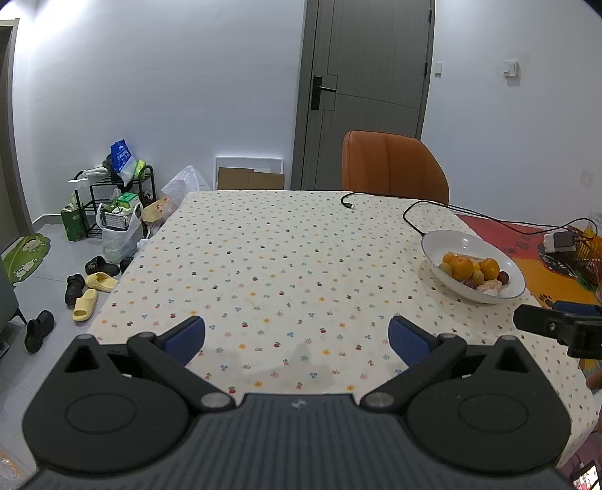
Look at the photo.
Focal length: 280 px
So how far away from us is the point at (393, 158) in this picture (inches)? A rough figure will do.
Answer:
35
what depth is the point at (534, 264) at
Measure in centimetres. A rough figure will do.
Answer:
50
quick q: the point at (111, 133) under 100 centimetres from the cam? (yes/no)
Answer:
No
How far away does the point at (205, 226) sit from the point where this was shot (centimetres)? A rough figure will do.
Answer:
51
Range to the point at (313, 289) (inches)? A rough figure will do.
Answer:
15
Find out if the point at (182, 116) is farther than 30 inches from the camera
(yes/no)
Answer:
Yes
